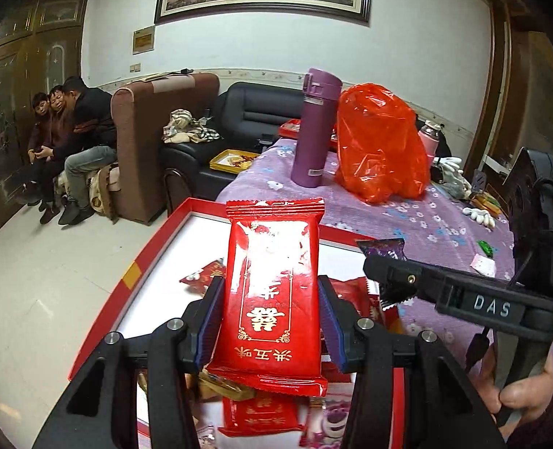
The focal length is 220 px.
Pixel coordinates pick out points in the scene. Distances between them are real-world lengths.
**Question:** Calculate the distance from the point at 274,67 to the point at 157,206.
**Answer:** Approximately 1.39 m

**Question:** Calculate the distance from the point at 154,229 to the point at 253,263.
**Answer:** Approximately 1.45 m

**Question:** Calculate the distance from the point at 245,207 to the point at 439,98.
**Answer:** Approximately 2.07 m

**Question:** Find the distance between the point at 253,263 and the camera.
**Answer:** Approximately 0.11 m

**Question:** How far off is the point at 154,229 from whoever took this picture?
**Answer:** Approximately 1.33 m

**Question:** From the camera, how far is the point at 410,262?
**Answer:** Approximately 0.12 m

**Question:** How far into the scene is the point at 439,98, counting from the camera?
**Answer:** Approximately 1.28 m

